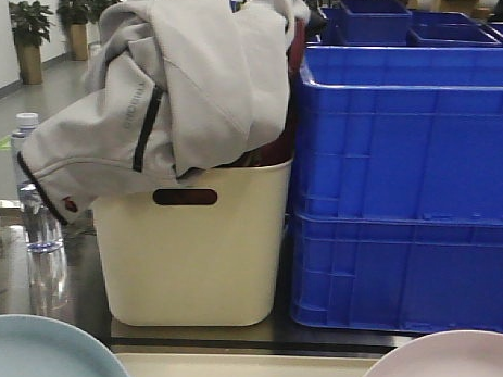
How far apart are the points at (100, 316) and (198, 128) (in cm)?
35.7
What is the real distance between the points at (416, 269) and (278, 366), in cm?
21.6
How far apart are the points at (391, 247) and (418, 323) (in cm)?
12.3
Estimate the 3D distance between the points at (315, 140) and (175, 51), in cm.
21.5
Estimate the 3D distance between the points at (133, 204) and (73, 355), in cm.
29.5
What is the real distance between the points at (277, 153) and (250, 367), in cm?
26.1
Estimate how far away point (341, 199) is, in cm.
64.2
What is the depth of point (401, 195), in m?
0.639
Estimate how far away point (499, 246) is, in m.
0.654
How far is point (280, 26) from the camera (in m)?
0.603
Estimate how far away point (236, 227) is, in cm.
65.6
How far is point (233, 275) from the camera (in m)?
0.686
